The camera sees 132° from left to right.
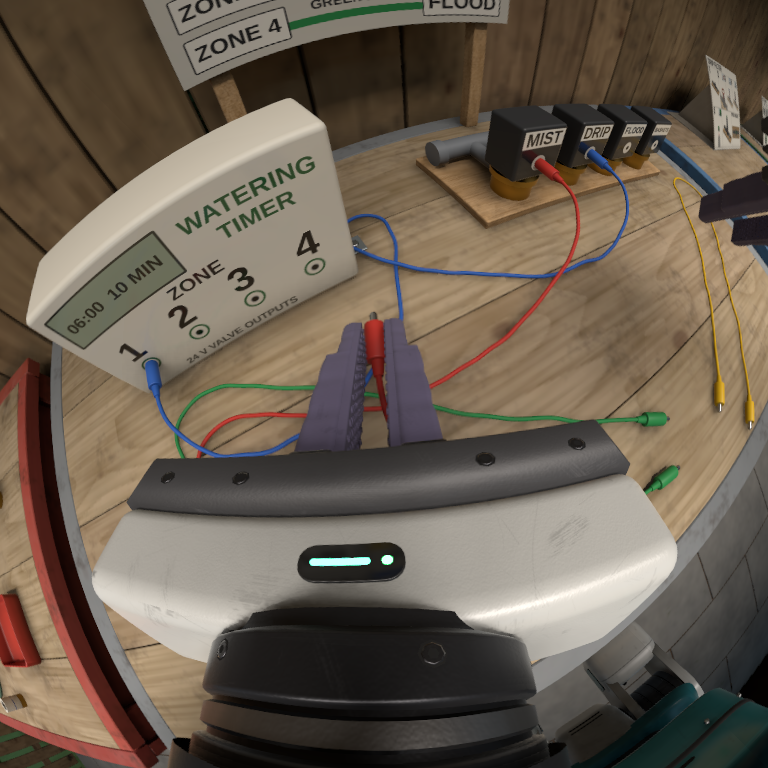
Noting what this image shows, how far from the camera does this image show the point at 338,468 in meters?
0.075

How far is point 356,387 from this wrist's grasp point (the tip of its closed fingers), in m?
0.073

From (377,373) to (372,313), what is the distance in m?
0.042

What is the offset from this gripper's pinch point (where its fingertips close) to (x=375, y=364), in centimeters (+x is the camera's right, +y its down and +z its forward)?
(0.0, 1.7, -0.6)

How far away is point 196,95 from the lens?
0.255 meters

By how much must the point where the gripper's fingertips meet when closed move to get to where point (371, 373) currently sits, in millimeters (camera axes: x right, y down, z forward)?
(-5, 20, 73)

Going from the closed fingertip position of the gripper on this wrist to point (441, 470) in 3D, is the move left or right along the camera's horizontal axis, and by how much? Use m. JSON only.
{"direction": "right", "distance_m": 0.018}

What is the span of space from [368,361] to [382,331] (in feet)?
0.068

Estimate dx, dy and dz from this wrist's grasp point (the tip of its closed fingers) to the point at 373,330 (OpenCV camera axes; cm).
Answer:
(-0.1, -0.5, -0.2)

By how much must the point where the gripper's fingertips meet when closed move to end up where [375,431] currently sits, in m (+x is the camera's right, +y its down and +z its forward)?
(-0.002, 0.067, 0.063)

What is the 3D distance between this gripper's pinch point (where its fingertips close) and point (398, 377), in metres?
0.079

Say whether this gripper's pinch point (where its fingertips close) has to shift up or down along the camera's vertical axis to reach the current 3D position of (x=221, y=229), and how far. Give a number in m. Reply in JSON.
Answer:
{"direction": "up", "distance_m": 0.078}

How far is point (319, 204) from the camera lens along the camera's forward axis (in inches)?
8.71

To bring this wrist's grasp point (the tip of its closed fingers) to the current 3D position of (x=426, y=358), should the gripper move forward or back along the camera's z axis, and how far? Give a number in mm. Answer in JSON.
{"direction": "forward", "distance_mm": 81}

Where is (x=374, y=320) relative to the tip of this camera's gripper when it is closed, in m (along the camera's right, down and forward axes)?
(-0.001, -0.012, 0.001)

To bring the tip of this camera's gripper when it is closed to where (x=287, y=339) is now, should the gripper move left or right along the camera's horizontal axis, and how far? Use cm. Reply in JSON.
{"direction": "left", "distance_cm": 8.6}

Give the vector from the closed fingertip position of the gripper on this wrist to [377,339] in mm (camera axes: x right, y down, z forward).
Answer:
(1, 1, -4)

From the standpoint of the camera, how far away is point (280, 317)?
31.3 cm

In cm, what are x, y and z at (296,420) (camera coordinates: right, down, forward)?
(-7.5, 3.1, 27.7)
